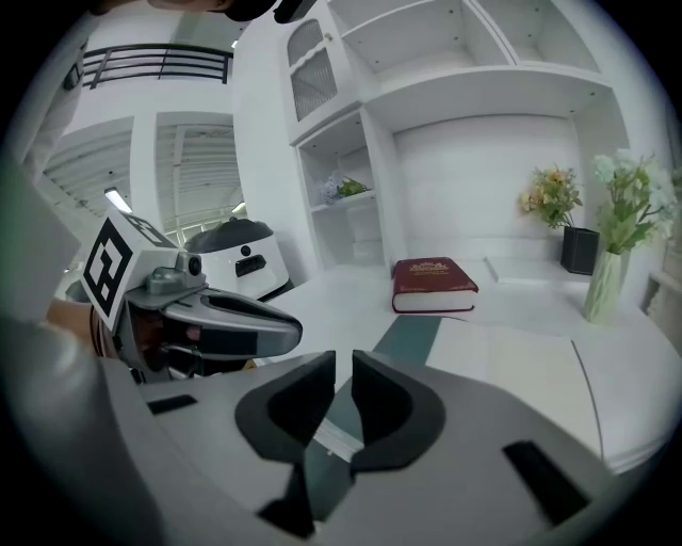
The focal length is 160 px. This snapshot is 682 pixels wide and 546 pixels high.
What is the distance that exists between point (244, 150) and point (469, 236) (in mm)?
1749

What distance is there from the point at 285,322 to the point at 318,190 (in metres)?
0.58

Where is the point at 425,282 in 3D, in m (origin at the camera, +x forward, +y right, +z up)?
(0.310, 0.169, -0.018)

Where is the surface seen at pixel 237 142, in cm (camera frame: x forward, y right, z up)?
(113.3, -103.3, 127.0)

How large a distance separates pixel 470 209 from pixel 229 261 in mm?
1029

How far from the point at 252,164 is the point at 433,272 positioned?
4.956 feet

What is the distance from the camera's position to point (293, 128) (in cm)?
44.5

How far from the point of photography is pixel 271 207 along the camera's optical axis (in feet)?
3.58

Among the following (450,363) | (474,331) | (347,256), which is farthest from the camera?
(347,256)

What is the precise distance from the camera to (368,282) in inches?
18.98

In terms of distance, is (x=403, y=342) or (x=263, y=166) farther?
(x=263, y=166)

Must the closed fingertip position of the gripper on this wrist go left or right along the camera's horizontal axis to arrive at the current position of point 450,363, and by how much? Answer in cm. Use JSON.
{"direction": "right", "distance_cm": 14.9}

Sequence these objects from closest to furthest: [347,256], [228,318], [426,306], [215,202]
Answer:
[228,318] < [426,306] < [347,256] < [215,202]

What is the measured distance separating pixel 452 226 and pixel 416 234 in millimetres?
142

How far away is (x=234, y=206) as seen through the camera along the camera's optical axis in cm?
378.9

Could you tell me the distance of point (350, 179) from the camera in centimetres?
50.1

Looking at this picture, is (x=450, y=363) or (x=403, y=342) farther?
(x=403, y=342)

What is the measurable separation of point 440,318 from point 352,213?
0.60 m

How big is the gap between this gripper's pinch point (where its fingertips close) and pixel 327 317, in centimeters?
24.6

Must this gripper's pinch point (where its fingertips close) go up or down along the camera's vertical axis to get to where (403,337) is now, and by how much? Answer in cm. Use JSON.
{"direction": "down", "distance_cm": 5.1}

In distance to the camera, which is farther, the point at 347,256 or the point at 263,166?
the point at 263,166

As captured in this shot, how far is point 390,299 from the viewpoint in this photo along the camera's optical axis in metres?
0.36

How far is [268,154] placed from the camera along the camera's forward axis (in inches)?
36.09

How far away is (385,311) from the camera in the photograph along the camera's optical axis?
0.32 meters

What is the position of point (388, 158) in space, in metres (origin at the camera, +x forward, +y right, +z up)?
(0.439, 0.143, 0.366)

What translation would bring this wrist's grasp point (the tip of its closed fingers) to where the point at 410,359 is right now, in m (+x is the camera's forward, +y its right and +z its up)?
(0.089, 0.099, -0.066)

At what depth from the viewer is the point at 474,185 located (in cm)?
41.8
